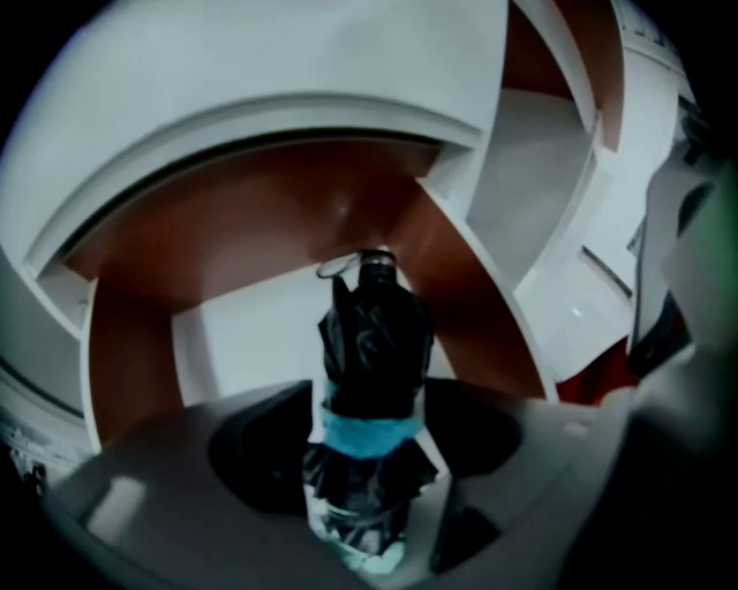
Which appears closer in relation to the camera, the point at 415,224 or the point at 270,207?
the point at 270,207

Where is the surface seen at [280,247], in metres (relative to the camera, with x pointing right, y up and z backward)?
(-0.078, 0.042, -0.138)

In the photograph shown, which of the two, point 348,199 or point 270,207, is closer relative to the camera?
point 270,207

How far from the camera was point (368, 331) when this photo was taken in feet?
0.30

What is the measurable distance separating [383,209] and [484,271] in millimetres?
103

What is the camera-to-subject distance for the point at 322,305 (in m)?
0.17

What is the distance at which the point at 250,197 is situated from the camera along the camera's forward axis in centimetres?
8.7

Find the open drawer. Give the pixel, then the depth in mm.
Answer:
(232, 236), 104 mm

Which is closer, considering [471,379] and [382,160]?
[382,160]

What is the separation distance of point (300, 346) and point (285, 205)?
0.12m

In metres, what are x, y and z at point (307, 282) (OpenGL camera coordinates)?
(-0.066, 0.013, -0.173)

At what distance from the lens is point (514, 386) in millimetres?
102

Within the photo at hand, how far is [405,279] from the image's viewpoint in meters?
0.20

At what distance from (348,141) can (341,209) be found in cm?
5.5

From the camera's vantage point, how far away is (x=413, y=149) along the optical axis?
0.10 meters

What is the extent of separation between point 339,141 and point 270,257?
0.11m

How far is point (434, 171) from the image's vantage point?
0.12 m

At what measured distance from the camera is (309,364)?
14.2cm

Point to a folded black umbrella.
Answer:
[375, 347]
